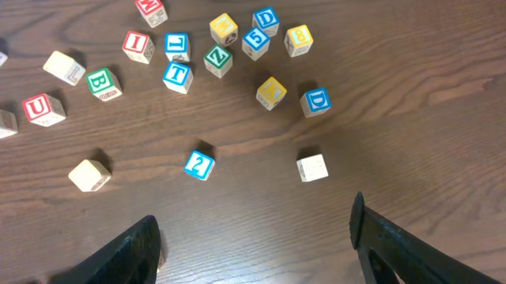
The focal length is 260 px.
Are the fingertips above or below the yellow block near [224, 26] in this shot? In the shot, the fingertips are below the yellow block near [224, 26].
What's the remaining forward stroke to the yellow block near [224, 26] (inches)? 12.9 in from the fingertips.
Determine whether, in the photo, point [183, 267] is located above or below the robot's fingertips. In the photo, point [183, 267] is below the robot's fingertips.
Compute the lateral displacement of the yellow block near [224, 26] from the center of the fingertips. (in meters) Approximately 0.040 m to the left.
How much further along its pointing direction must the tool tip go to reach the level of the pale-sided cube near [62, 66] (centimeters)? About 27.6 cm.
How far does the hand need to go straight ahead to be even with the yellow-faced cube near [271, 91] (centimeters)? About 27.6 cm, forward only.
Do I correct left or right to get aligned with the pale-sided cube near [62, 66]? Looks like left.
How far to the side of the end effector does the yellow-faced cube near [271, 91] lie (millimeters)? That's 27 mm to the right.
